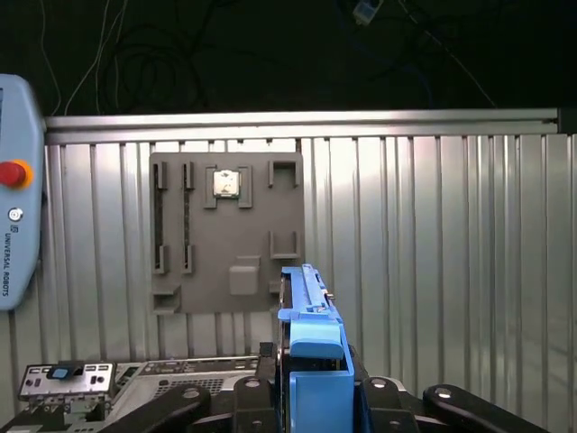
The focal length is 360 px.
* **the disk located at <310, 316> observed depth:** 0.135 m.
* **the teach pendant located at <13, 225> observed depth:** 0.443 m.
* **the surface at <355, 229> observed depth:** 0.506 m.
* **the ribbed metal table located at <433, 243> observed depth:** 0.513 m.
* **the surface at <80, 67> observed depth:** 1.295 m.
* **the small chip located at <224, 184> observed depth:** 0.472 m.
